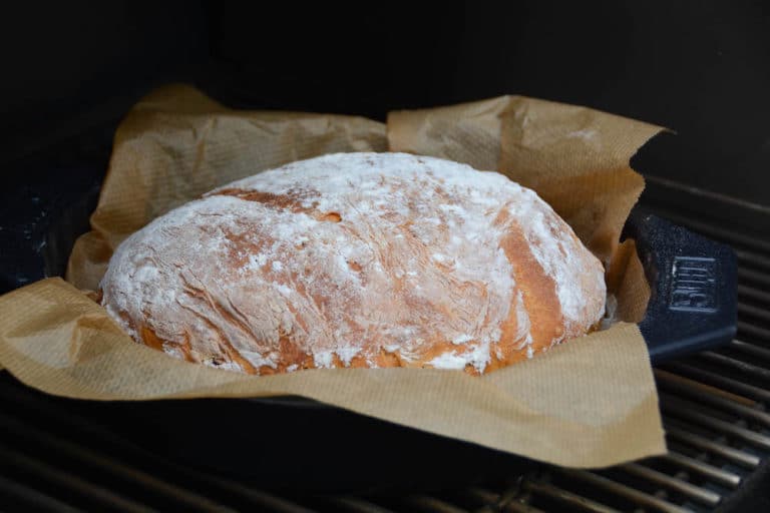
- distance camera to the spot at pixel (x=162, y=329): 686 millimetres
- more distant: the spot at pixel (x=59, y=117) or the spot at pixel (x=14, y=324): The spot at pixel (x=59, y=117)
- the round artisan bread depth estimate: 697 millimetres
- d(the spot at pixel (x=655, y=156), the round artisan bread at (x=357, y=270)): 246 millimetres
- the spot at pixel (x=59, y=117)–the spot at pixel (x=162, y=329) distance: 214 millimetres
